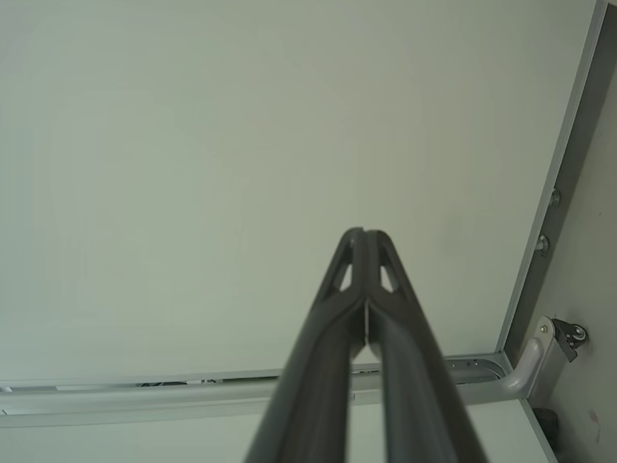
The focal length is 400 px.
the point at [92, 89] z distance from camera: 0.60 m
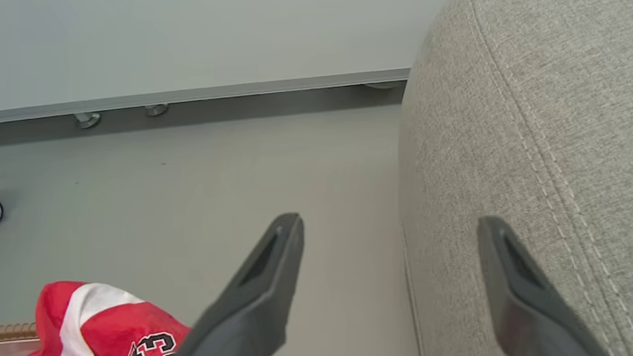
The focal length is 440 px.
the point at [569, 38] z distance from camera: 0.20 m
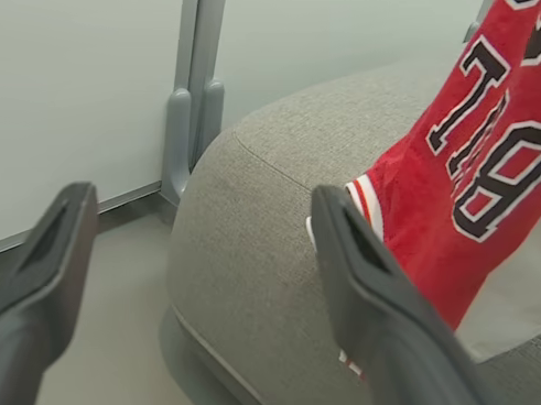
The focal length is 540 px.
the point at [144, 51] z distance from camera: 0.70 m
